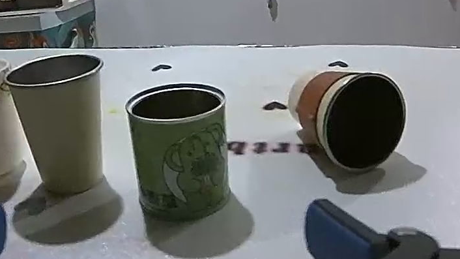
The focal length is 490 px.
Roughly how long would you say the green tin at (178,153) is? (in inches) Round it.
4
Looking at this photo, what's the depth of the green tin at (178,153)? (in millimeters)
329
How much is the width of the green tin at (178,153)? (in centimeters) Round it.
7
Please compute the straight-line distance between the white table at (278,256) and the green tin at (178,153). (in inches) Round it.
4
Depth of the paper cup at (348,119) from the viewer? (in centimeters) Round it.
37
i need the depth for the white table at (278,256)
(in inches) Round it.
12
